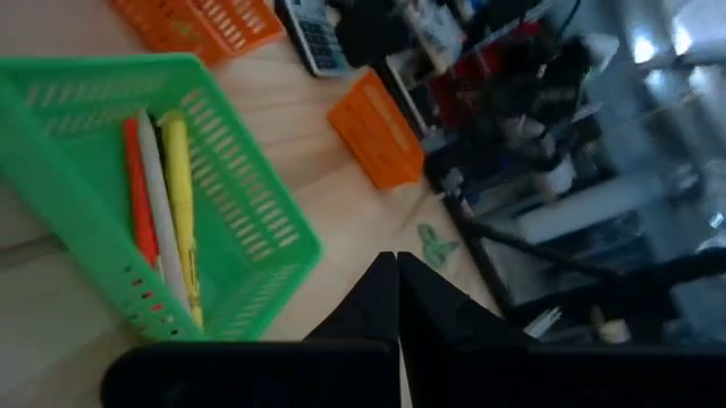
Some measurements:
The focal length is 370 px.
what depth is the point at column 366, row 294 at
Approximately 76 mm.
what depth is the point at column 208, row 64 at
Approximately 266 mm.
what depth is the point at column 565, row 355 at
Approximately 35 mm.
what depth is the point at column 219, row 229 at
Approximately 256 mm.
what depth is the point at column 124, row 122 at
Approximately 222 mm.
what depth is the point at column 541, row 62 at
Approximately 524 mm.
